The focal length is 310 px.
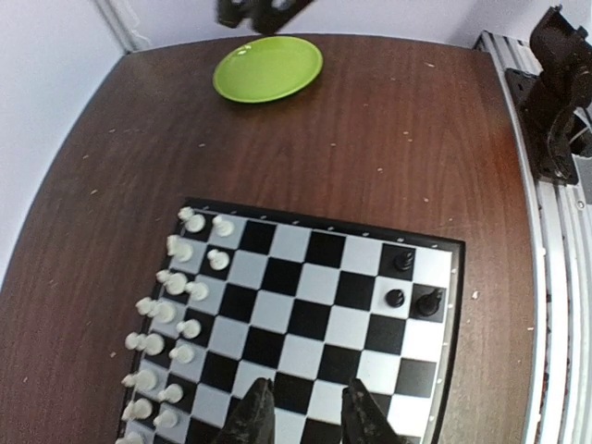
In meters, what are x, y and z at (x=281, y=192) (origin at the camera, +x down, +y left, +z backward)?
(-0.039, 0.024, -0.320)

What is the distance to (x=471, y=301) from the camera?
0.252 metres

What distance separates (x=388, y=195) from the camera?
11.97 inches

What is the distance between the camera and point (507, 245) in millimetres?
266

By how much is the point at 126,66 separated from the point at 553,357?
79.1 centimetres

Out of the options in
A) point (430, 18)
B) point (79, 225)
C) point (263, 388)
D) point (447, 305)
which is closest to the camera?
point (263, 388)

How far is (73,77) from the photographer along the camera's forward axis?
0.440 m

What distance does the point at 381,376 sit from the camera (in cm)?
22.3

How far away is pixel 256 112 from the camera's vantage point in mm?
374

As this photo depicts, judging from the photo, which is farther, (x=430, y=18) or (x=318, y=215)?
(x=430, y=18)

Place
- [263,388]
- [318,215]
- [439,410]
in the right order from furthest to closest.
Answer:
1. [318,215]
2. [439,410]
3. [263,388]

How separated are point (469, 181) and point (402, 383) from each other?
215 millimetres

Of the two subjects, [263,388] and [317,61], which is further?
[317,61]

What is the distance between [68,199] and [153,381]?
1.007 ft

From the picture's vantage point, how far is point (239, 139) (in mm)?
359

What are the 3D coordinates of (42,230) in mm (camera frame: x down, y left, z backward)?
(0, 394, -355)

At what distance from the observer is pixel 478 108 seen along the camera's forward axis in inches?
13.33

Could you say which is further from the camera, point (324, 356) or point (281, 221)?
point (281, 221)

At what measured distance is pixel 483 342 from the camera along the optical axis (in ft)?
0.771

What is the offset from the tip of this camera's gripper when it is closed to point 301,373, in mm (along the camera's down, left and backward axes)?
(61, 4, -139)

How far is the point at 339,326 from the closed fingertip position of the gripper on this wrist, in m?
0.155

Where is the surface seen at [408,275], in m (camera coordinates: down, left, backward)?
(0.038, -0.088, -0.254)

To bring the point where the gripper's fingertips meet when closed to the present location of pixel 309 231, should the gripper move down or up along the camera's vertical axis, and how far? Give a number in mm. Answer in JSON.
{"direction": "up", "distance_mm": 52}

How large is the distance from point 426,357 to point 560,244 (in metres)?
0.196

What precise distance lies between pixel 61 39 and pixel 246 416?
674 mm

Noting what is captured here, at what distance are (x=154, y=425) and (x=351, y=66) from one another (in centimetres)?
48.3

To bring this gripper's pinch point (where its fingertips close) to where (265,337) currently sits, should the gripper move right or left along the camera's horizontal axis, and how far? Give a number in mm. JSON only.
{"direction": "left", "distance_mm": 33}
